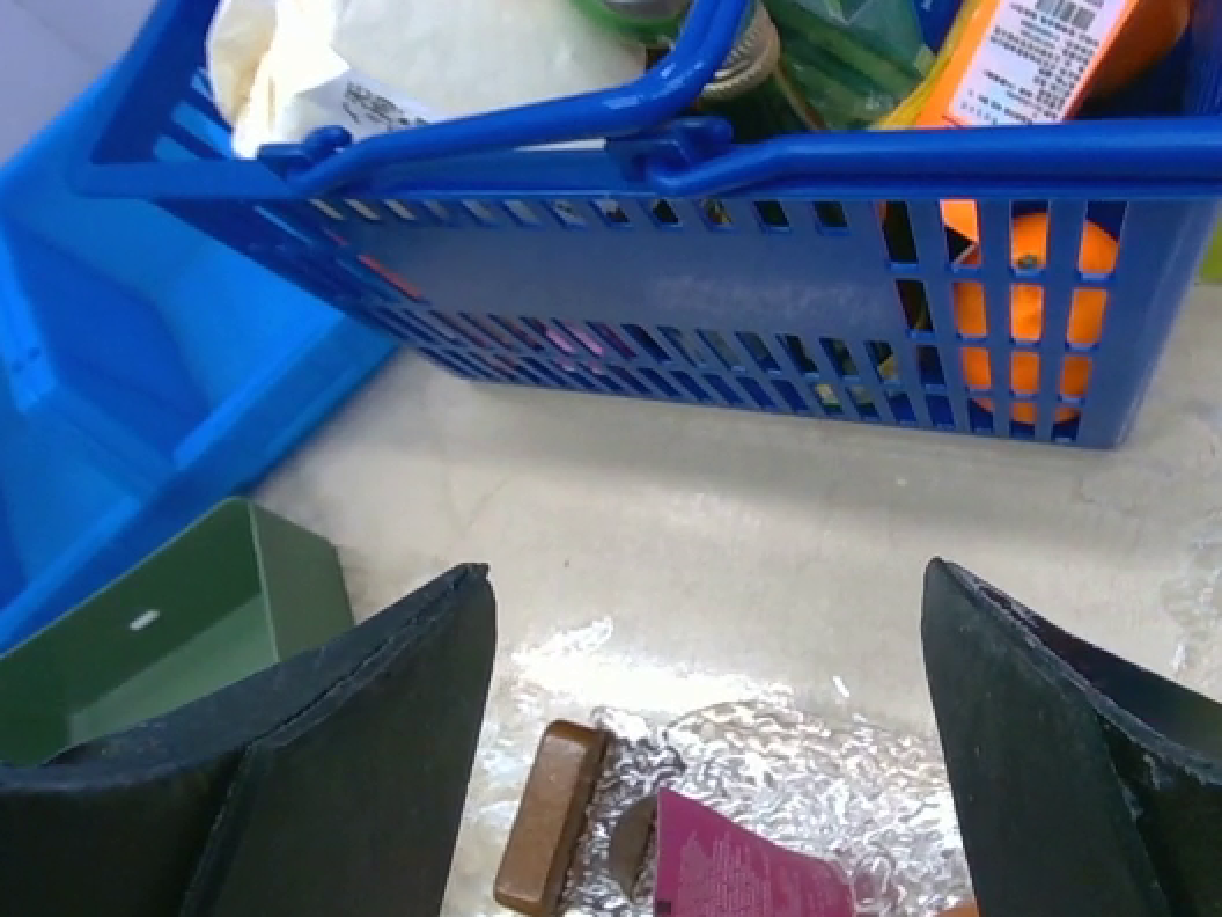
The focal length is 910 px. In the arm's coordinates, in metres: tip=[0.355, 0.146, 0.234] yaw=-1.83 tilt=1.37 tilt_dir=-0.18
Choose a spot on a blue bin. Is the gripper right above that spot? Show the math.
Blue bin: pixel (676, 262)
Where the gripper would land: (925, 780)
Gap right in the image ≈ -0.036 m
Gap up in the image ≈ 0.131 m
Image right, in the arm's axes = (cos(yaw), sin(yaw)) = (cos(-1.83), sin(-1.83)) = (-0.256, -0.967)
Image up, in the arm's axes = (-sin(yaw), cos(yaw)) = (0.967, -0.256)
Move = gap right × image right + gap up × image up = -0.036 × (-0.256, -0.967) + 0.131 × (0.967, -0.256) = (0.136, 0.001) m
Goal = tip + move = (0.355, 0.146) + (0.136, 0.001) = (0.491, 0.147) m
Length of the move = √(0.136² + 0.001²) = 0.136 m
Lined up (within 0.02 m)? 0.136 ≥ 0.02, so no
